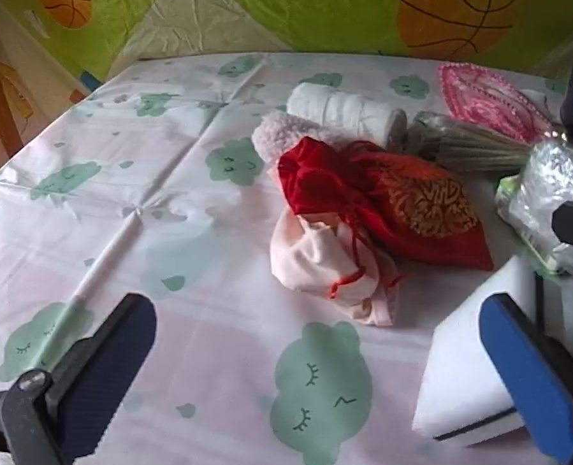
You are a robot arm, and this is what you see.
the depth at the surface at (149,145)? 32.4 centimetres
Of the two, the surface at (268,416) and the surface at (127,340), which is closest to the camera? the surface at (127,340)
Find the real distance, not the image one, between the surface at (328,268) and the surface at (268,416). 7.1 centimetres
